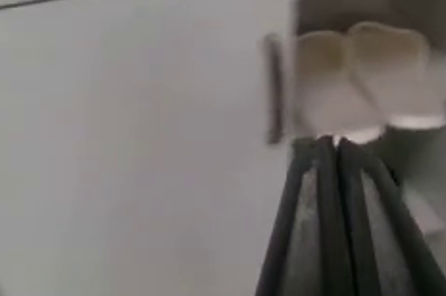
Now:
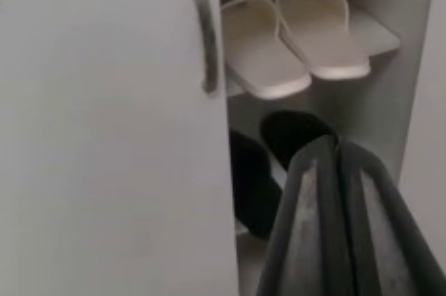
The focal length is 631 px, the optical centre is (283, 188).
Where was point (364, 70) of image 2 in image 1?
[442, 120]
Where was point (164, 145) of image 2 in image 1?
[220, 196]
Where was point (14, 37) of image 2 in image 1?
[67, 82]
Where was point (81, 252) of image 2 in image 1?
out of view
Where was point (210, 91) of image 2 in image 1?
[274, 142]
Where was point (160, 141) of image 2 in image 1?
[217, 192]
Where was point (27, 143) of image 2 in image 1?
[74, 192]
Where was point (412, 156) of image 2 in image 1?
out of view
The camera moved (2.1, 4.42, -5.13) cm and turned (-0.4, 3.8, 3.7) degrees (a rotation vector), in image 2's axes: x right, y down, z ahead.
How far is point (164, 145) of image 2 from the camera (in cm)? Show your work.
Match in image 1: (220, 196)
Lens distortion: small
Corrected for the turn = (220, 196) rotated by (0.4, -3.8, -3.7) degrees = (178, 197)
Shift in y = 197 - 145 = 52 px
Pixels from centre = 197 - 188 = 9 px
Depth = (focal length · move down - pixels from centre · move ahead) / shift = (631 · 4.42 - 9 · (-5.13)) / 52 = (2789.02 - (-46.17)) / 52 = 2835.19 / 52 = 54.5 cm
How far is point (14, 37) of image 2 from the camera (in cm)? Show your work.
Match in image 1: (67, 82)
Lens distortion: small
Corrected for the turn = (67, 82) rotated by (0.4, -3.8, -3.7) degrees = (12, 91)
Shift in y = 91 - 37 = 54 px
Pixels from centre = 91 - 188 = -97 px
Depth = (focal length · move down - pixels from centre · move ahead) / shift = (631 · 4.42 - (-97) · (-5.13)) / 54 = (2789.02 - 497.61) / 54 = 2291.41 / 54 = 42.4 cm
